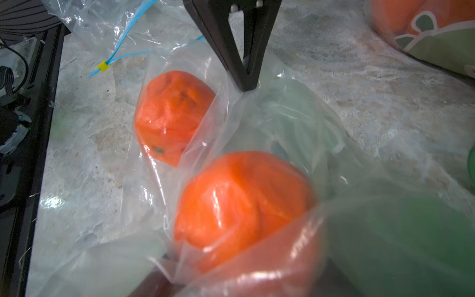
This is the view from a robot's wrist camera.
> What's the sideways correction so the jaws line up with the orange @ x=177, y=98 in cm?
left: 5.8
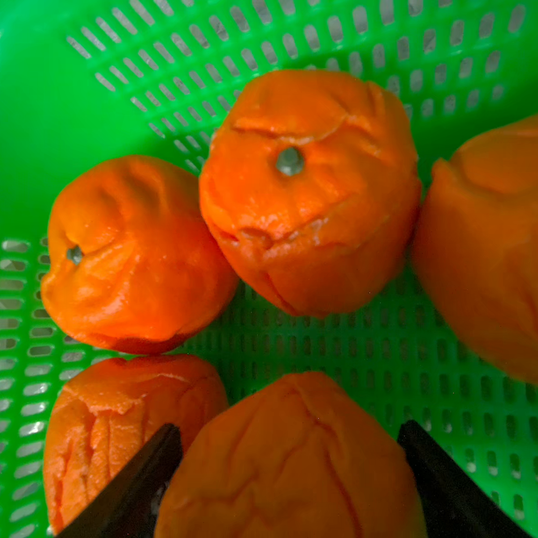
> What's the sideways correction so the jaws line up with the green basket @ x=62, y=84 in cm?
left: 8.6
